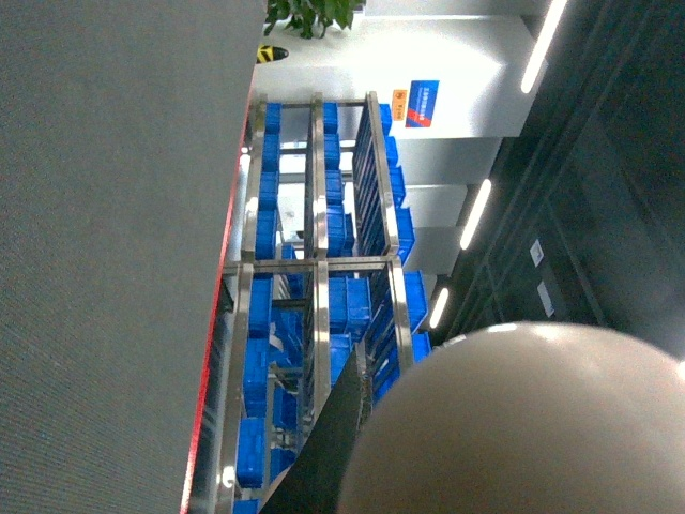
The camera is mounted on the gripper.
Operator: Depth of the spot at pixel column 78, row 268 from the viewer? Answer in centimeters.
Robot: 29.8 centimeters
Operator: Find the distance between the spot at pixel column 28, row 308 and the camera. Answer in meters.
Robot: 0.249 meters
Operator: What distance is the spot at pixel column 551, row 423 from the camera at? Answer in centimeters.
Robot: 6.6 centimeters
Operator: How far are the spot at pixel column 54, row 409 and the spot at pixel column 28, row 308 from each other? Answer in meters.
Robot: 0.066 meters
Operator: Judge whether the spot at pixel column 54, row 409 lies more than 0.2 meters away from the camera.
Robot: Yes
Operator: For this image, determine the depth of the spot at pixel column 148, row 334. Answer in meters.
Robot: 0.402 meters
